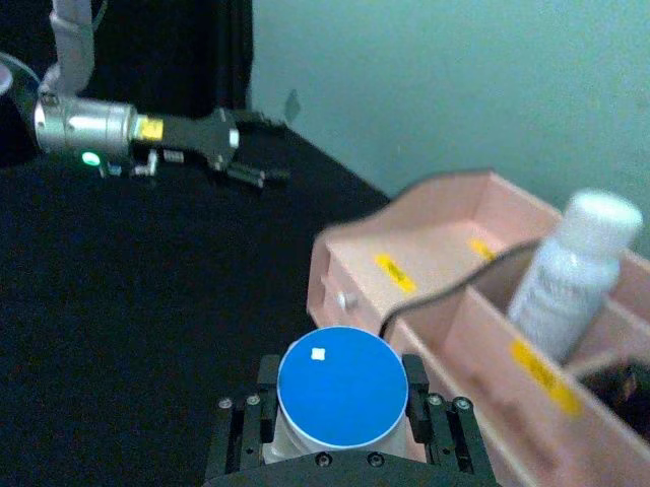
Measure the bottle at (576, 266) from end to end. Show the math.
Real size ≈ 9.9 cm
Edges: (530, 340), (620, 198)
Apparent size = sqrt((620 - 530)^2 + (340 - 198)^2) = 168 px
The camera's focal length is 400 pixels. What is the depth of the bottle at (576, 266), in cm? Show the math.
Depth = focal length * real size / apparent size = 400 * 9.9 / 168 = 23.6 cm
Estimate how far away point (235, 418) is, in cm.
13.2
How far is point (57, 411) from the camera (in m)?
0.285
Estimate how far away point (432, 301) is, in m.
0.278
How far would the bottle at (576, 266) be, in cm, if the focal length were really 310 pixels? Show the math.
Depth = focal length * real size / apparent size = 310 * 9.9 / 168 = 18.3 cm
